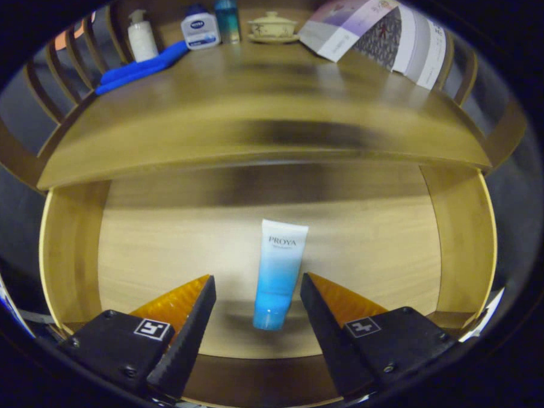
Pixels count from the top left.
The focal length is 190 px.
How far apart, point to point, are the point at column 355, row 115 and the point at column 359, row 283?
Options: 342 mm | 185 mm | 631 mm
185 mm
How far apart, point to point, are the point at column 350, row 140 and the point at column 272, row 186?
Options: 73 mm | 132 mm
132 mm
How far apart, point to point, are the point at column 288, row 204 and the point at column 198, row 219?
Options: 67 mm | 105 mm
105 mm
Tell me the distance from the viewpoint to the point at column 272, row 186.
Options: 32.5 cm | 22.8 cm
22.8 cm
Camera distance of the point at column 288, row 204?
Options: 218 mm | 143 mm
218 mm
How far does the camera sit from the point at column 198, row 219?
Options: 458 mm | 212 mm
212 mm
